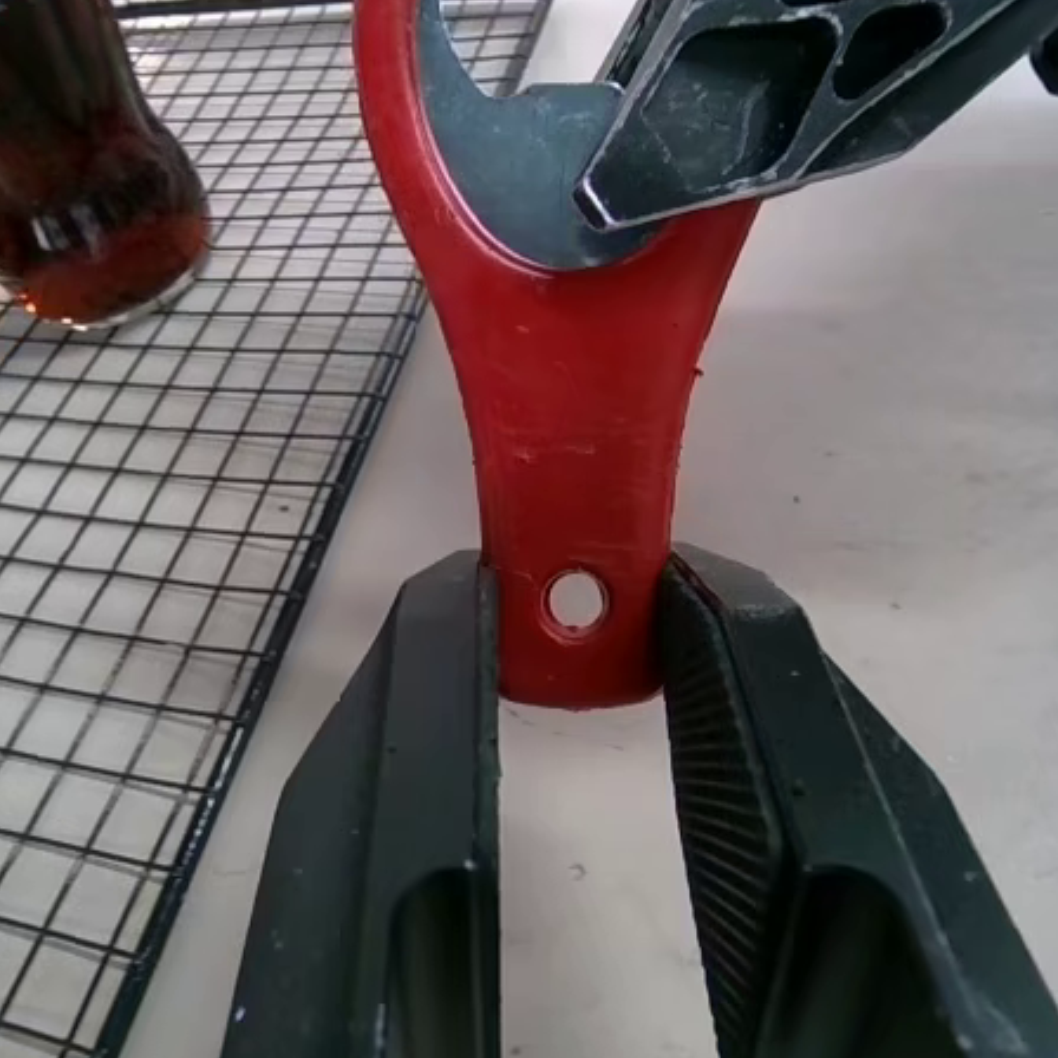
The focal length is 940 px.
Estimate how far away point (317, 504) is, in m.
0.18
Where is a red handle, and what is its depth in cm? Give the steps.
Location: (572, 360)
Edge pixels: (448, 337), (732, 268)
Apparent size = sqrt((732 - 448)^2 + (337 - 268)^2) = 292 px
Actual size: about 2.7 cm
Distance = focal length * actual size / apparent size = 940 * 2.7 / 292 = 8.7 cm
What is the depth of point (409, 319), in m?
0.20
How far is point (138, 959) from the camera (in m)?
0.13
